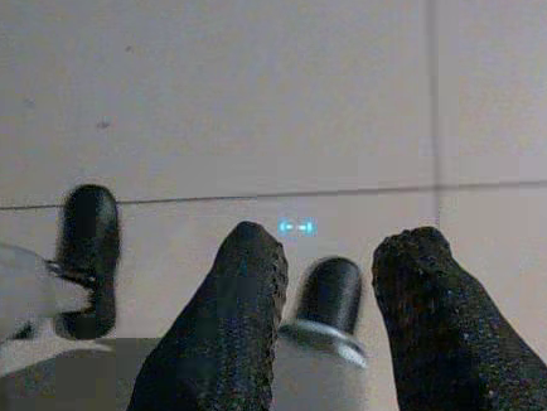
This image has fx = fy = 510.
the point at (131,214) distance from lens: 65 centimetres
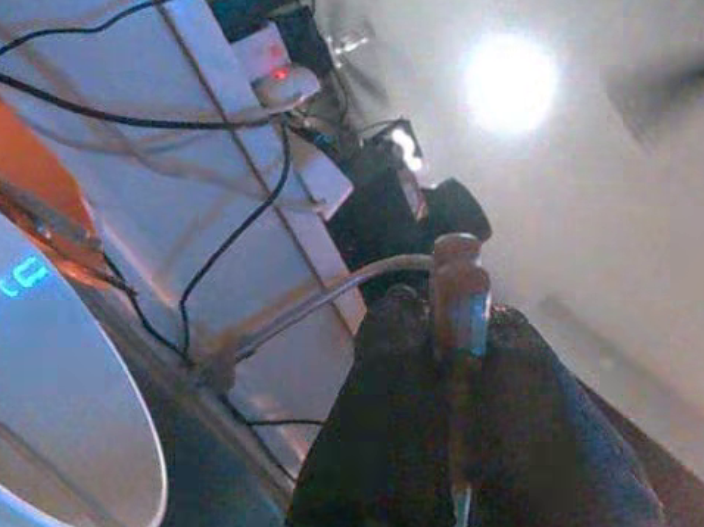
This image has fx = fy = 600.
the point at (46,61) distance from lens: 49 centimetres
